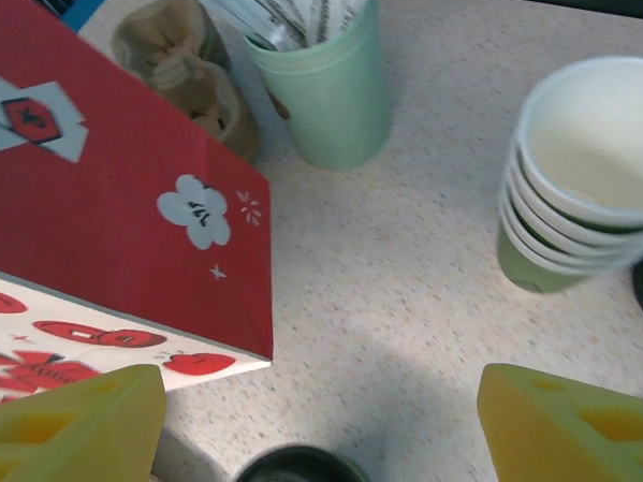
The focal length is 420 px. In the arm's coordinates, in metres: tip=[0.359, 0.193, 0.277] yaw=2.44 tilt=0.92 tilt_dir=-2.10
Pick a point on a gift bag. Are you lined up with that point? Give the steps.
Gift bag: pixel (154, 266)
Going straight down, the gripper lands at: (395, 414)
Error right in the image ≈ -0.068 m
Error up in the image ≈ 0.045 m
Image right, in the arm's axes = (cos(yaw), sin(yaw)) = (cos(2.44), sin(2.44)) = (-0.764, 0.645)
Image up, in the arm's axes = (-sin(yaw), cos(yaw)) = (-0.645, -0.764)
Move = error right × image right + error up × image up = -0.068 × (-0.764, 0.645) + 0.045 × (-0.645, -0.764) = (0.023, -0.078) m
New position = tip + move = (0.359, 0.193) + (0.023, -0.078) = (0.382, 0.115) m
Distance to move = √(0.023² + (-0.078)²) = 0.081 m
Lined up (within 0.02 m)? 0.081 ≥ 0.02, so no
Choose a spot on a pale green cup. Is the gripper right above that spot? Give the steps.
Pale green cup: pixel (327, 87)
Going straight down, the gripper lands at: (395, 414)
Error right in the image ≈ -0.022 m
Error up in the image ≈ 0.226 m
Image right, in the arm's axes = (cos(yaw), sin(yaw)) = (cos(2.44), sin(2.44)) = (-0.764, 0.645)
Image up, in the arm's axes = (-sin(yaw), cos(yaw)) = (-0.645, -0.764)
Move = error right × image right + error up × image up = -0.022 × (-0.764, 0.645) + 0.226 × (-0.645, -0.764) = (-0.129, -0.187) m
New position = tip + move = (0.359, 0.193) + (-0.129, -0.187) = (0.230, 0.006) m
Distance to move = √((-0.129)² + (-0.187)²) = 0.227 m
Lined up (within 0.02 m)? 0.227 ≥ 0.02, so no
